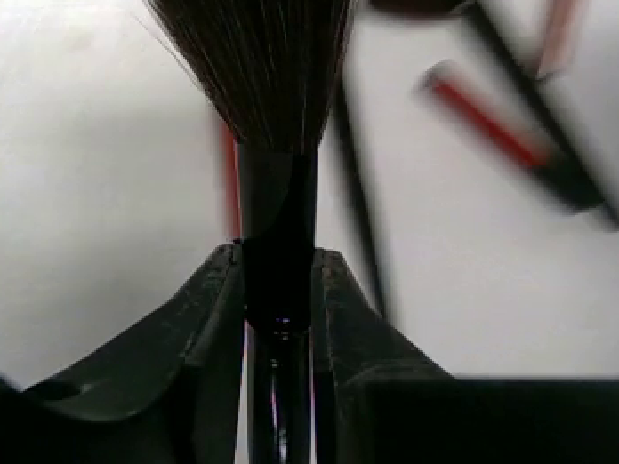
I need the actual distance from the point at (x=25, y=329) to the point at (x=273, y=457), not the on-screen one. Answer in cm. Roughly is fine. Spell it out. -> seventeen centimetres
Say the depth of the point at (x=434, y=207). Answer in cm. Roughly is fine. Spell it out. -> thirty-three centimetres
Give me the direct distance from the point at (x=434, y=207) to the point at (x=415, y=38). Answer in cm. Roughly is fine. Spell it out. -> eight centimetres
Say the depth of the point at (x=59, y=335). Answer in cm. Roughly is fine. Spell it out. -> twenty-seven centimetres
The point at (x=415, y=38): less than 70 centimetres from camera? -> yes
